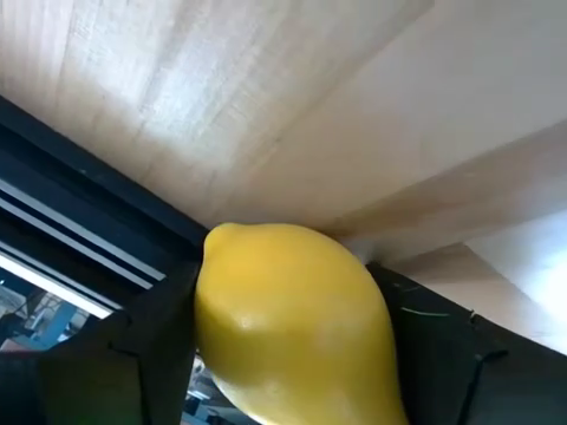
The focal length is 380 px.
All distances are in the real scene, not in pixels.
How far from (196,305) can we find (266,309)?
0.065ft

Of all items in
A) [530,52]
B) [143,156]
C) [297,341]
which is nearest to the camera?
[530,52]

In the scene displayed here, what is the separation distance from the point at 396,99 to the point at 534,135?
0.022 metres

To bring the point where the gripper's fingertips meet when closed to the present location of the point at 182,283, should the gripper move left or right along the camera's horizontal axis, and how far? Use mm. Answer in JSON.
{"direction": "left", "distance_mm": 25}

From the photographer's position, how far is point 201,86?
7.4 cm

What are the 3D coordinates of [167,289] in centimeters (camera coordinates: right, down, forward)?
(-2.6, 1.8, 8.5)

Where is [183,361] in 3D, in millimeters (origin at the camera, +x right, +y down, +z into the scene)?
(-23, 34, 85)

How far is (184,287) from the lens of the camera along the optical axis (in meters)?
0.087

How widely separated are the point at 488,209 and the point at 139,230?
0.090 metres

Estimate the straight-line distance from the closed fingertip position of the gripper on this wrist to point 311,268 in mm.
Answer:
29

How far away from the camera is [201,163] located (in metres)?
0.091

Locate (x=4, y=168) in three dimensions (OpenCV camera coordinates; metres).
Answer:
(-0.077, -0.012, 0.099)

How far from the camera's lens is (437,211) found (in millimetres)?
83

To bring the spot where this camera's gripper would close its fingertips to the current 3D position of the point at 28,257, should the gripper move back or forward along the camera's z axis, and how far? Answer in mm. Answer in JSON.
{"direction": "forward", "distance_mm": 21}

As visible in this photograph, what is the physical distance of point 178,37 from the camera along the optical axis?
6.7 centimetres

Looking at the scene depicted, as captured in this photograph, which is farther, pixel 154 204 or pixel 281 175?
pixel 154 204

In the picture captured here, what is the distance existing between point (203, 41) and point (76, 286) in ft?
0.353

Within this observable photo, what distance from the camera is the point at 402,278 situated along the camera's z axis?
0.097m

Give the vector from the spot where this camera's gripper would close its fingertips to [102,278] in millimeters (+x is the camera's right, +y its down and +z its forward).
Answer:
(-68, 4, 27)

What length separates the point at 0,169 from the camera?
9.9 cm

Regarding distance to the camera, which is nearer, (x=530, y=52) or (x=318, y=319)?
(x=530, y=52)

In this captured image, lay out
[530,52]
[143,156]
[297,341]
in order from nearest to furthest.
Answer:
[530,52] < [297,341] < [143,156]

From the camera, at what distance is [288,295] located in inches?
3.08

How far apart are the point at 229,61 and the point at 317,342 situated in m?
0.056

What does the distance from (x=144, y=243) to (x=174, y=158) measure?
1.27 inches

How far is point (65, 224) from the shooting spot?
10.7cm

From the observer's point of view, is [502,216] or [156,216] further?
[156,216]
